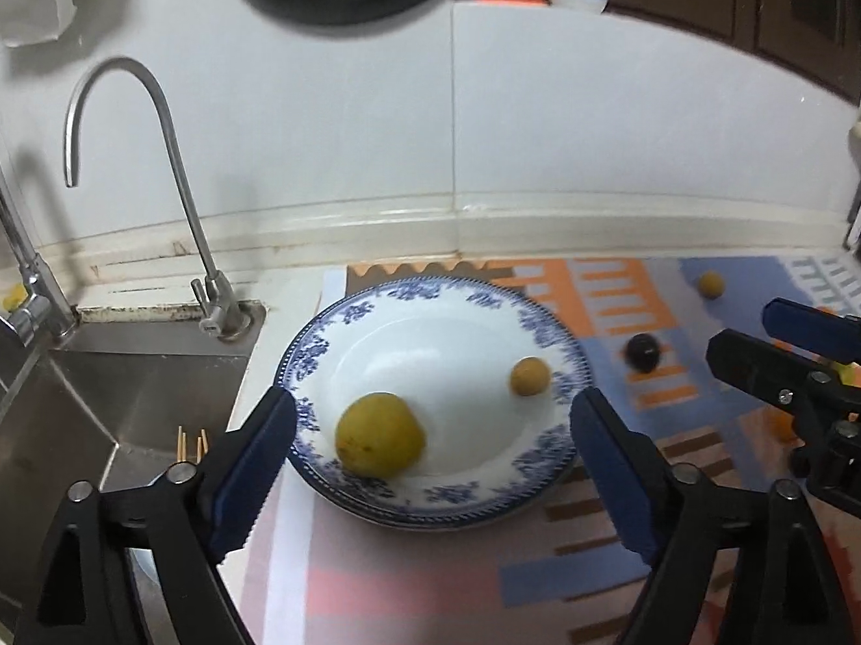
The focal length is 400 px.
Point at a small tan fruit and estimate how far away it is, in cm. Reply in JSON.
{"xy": [529, 376], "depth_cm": 25.3}
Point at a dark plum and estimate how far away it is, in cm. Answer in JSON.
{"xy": [642, 351], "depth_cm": 26.5}
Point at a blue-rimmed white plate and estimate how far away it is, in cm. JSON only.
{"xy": [470, 506], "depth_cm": 18.9}
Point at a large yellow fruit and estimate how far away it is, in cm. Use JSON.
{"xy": [379, 443], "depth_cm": 19.2}
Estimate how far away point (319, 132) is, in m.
0.339
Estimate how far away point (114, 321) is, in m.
0.353
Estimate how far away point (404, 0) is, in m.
0.259
